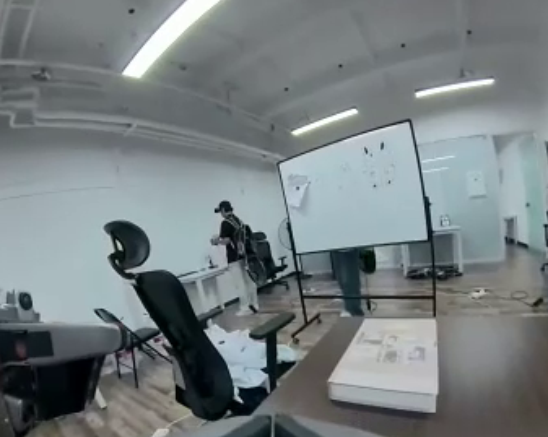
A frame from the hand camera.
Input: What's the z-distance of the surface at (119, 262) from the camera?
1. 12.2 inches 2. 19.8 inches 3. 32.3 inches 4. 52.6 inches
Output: 3
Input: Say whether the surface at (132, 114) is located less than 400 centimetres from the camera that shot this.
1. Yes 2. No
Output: 1
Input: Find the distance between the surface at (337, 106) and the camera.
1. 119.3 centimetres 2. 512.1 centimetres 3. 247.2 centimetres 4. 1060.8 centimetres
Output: 2
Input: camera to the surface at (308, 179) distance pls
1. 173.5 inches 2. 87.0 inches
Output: 2
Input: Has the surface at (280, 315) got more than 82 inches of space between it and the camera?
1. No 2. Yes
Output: 1
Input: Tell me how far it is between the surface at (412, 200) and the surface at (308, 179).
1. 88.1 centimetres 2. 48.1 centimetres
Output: 1
